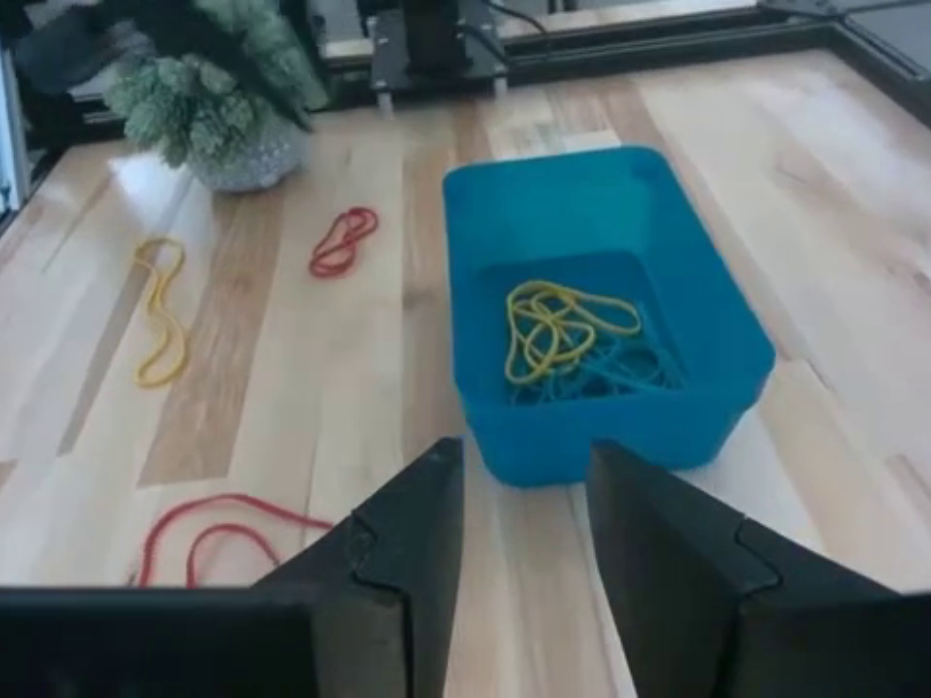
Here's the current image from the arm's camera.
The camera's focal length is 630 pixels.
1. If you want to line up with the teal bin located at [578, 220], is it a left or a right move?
right
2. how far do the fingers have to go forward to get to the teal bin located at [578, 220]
299 millimeters
